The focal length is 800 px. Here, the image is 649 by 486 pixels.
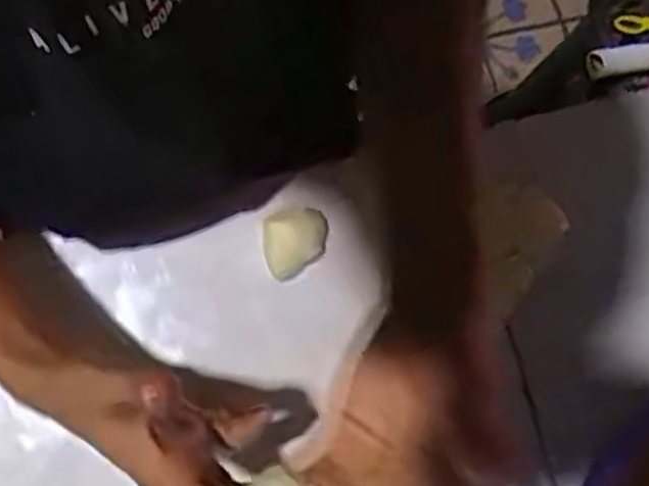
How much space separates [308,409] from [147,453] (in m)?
0.181

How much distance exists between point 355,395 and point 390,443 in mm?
30

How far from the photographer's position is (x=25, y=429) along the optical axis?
53.5 centimetres

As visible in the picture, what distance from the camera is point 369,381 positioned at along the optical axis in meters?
0.371

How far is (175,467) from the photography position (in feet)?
1.260

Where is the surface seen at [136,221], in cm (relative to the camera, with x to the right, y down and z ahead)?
(-12.8, -1.5, 53.6)

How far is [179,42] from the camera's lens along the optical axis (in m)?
0.529

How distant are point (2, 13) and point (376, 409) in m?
0.347

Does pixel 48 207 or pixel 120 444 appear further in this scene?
pixel 48 207

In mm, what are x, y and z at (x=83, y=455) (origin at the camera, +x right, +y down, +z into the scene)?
(-165, 146, 539)

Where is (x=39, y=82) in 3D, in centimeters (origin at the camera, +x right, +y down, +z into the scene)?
(-18.7, -10.6, 51.4)

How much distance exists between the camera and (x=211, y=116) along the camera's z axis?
1.765 ft

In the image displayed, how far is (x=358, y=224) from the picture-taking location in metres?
0.557

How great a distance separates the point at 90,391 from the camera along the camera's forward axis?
1.256 ft

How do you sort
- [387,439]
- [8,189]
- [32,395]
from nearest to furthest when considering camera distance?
1. [387,439]
2. [32,395]
3. [8,189]

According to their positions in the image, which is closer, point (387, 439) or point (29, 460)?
point (387, 439)

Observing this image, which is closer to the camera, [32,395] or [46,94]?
[32,395]

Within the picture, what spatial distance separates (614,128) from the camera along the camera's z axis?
60.4 centimetres

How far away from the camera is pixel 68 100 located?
0.522 meters

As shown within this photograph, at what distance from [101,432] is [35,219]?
0.605 feet

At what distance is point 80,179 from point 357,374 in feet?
0.840

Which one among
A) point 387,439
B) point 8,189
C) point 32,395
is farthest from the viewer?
point 8,189

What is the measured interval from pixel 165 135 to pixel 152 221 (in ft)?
0.194
